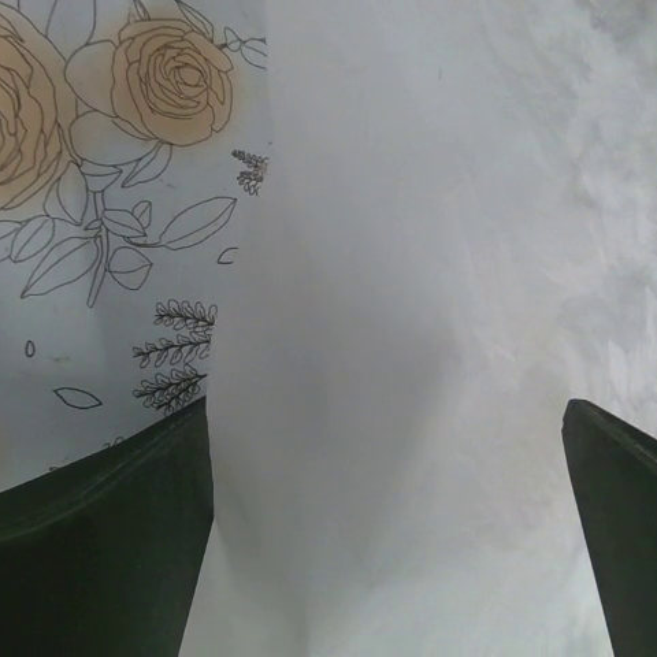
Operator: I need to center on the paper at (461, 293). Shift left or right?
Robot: right
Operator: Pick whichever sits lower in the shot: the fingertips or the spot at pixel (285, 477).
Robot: the spot at pixel (285, 477)
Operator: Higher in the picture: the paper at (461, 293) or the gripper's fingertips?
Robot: the paper at (461, 293)
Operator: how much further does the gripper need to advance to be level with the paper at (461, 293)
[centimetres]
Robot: 5.7 centimetres
